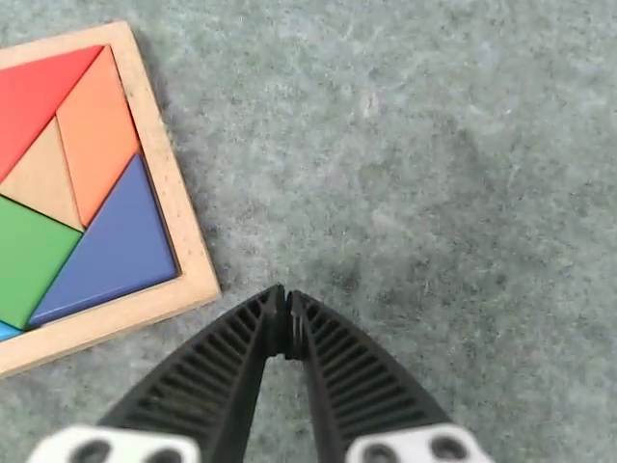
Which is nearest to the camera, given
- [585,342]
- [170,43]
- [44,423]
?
[44,423]

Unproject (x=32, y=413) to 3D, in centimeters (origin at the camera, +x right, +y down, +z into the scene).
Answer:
(-8.8, 6.1, 14.2)

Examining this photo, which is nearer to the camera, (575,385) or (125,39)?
(575,385)

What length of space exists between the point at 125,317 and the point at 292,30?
0.458ft

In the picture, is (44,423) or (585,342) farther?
(585,342)

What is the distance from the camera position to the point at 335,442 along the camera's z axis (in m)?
0.077

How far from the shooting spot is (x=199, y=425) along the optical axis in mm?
79

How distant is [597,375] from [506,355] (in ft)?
0.113

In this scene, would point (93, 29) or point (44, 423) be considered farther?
point (93, 29)

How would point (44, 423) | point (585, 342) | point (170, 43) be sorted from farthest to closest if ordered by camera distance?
point (170, 43), point (585, 342), point (44, 423)

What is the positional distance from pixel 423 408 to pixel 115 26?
0.181 meters

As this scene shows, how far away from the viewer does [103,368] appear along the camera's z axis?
5.82 inches

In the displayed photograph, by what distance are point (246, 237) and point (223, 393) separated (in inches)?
3.29

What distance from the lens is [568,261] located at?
171mm

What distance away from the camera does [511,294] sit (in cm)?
16.6

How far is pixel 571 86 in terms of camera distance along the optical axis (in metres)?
0.194

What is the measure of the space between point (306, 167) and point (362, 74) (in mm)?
50

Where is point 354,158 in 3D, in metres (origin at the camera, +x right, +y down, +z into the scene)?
(0.021, -0.027, 0.178)

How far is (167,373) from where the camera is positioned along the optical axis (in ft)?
0.294

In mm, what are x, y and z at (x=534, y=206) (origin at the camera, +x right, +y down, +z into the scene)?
(93, -8, 176)

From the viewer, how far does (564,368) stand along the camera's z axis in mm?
159

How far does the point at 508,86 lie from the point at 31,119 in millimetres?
194

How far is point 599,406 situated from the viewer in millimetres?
156
